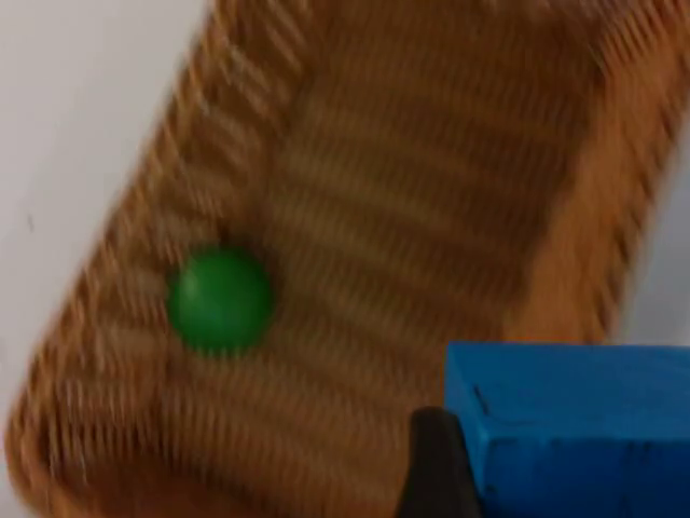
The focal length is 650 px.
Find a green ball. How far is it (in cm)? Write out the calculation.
Location: (221, 299)
Edges: (166, 300), (274, 300)
Size in pixels = 274 - 166 = 108 px
Actual size ≈ 4.4 cm
Depth = focal length * actual size / size in pixels = 650 * 4.4 / 108 = 26.5 cm
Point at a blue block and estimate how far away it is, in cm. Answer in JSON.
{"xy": [571, 426], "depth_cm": 10.2}
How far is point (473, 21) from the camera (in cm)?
30.8
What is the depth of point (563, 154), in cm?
29.4
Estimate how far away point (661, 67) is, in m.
0.245
